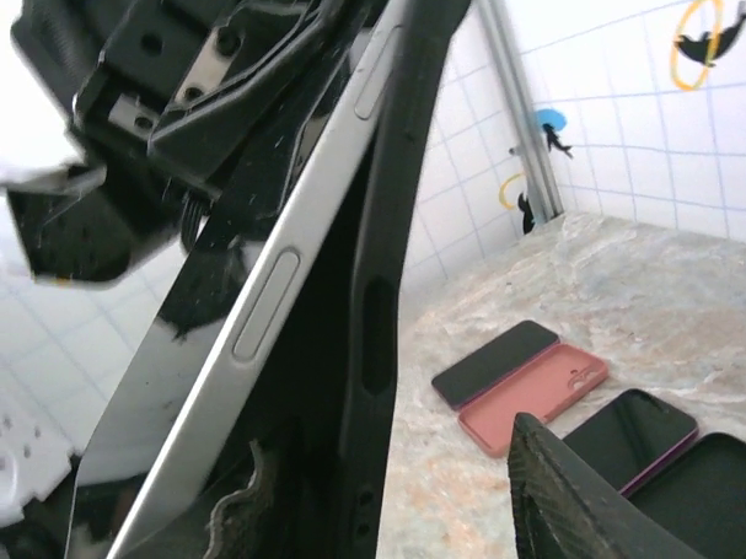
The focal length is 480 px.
If you compare how far the pink case near 542,401 and the empty black case near 725,498 are from the gripper's fingertips, which one is closer?
The empty black case
which is further from the gripper's fingertips, the black phone case near 396,203 or the purple case near 626,434? give the object's name.
The purple case
